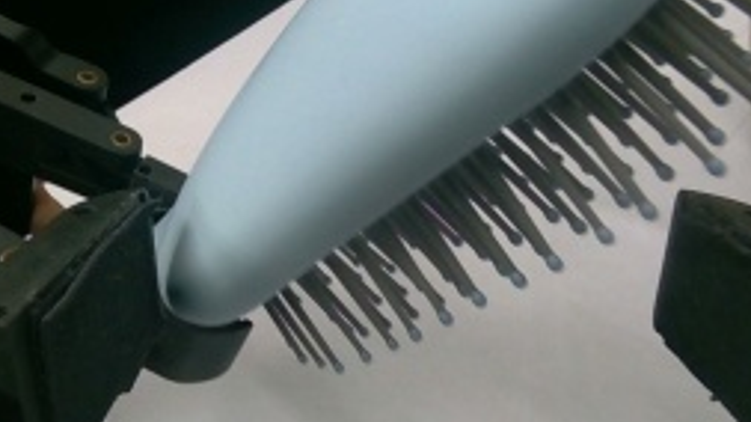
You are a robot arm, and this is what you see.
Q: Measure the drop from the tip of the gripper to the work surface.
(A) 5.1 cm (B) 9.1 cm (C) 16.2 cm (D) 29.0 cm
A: B
